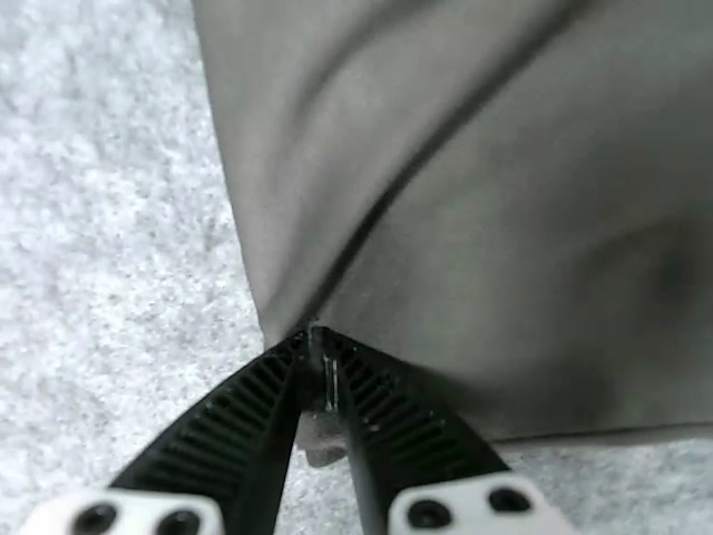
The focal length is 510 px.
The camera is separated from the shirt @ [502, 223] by 115 millimeters.
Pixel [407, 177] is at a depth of 111 millimeters.
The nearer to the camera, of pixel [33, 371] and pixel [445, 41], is pixel [445, 41].
